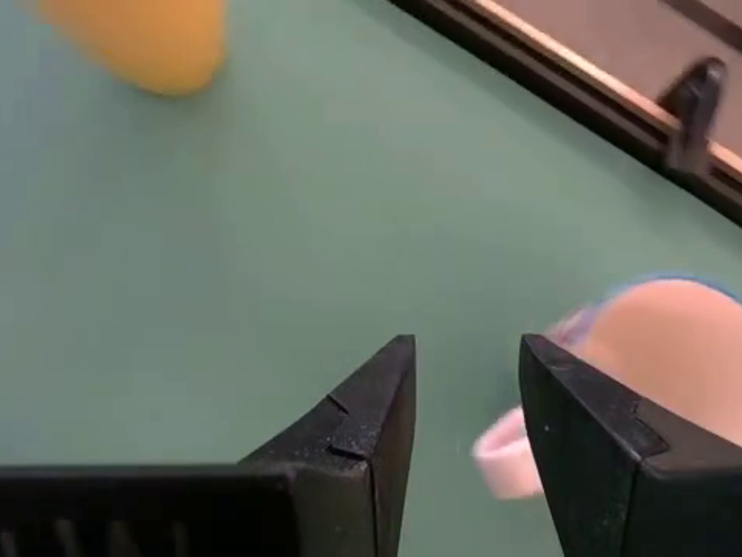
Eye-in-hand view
In this camera frame, the fingers aim at the pale mug near <682, 384> once they move down.
To bring the tool in line with the pale mug near <682, 384>, nudge it right.
Measured along the approach axis, the fingertips are short of the pale mug near <682, 384> by 77 millimetres.
